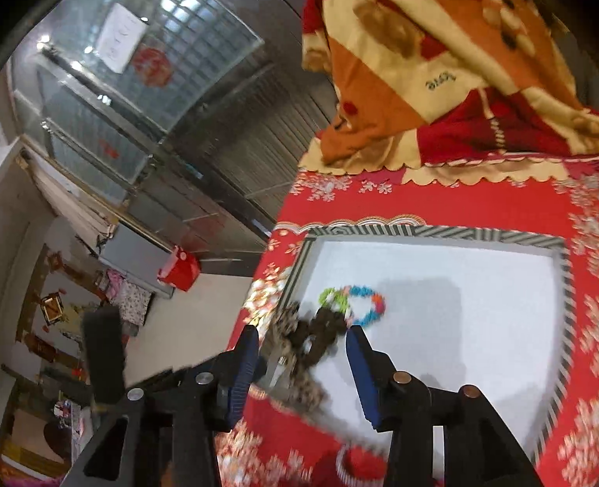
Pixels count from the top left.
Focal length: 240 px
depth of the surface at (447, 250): 23 centimetres
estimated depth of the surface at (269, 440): 23 centimetres
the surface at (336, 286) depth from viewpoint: 30 centimetres
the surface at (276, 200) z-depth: 113 centimetres
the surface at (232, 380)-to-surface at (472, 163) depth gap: 20 centimetres
